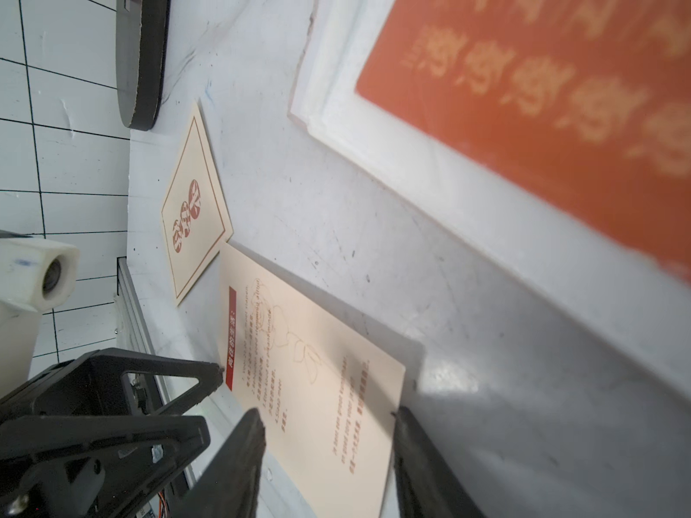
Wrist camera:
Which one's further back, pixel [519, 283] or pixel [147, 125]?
Pixel [147, 125].
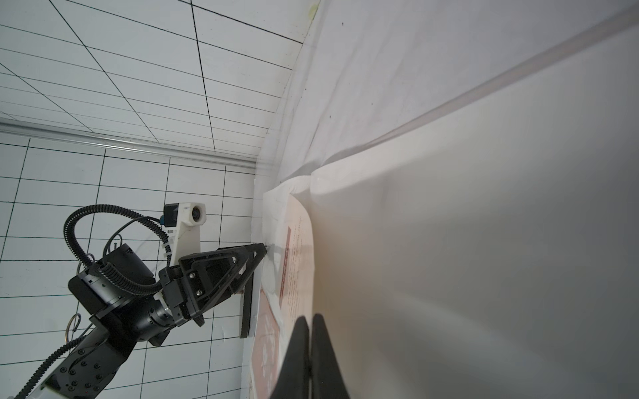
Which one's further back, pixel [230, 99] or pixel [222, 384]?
Pixel [222, 384].
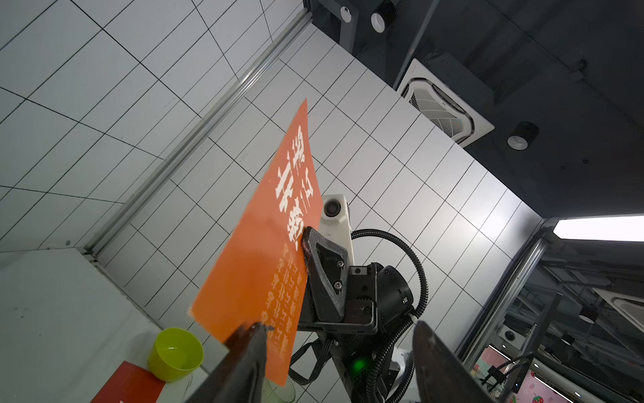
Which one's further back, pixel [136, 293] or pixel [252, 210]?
Pixel [136, 293].
